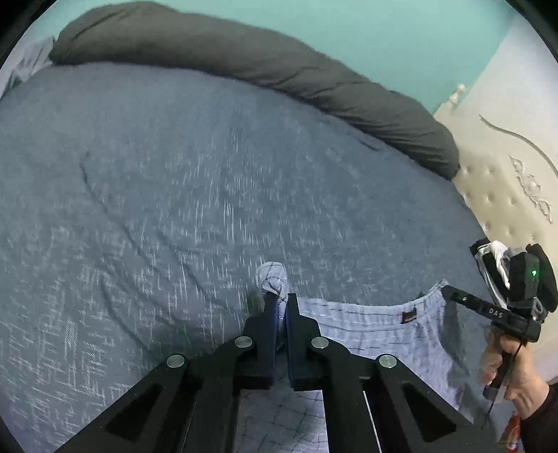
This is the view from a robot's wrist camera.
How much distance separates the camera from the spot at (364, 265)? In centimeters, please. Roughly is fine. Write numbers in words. twenty-six centimetres
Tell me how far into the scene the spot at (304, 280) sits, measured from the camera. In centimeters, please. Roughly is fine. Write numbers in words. twenty-one centimetres
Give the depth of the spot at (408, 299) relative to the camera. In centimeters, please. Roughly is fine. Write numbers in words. twenty-six centimetres
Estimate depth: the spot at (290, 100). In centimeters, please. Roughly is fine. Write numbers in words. fifty-five centimetres
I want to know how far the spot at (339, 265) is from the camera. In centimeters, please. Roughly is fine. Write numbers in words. twenty-four centimetres
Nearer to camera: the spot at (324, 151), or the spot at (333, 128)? the spot at (324, 151)
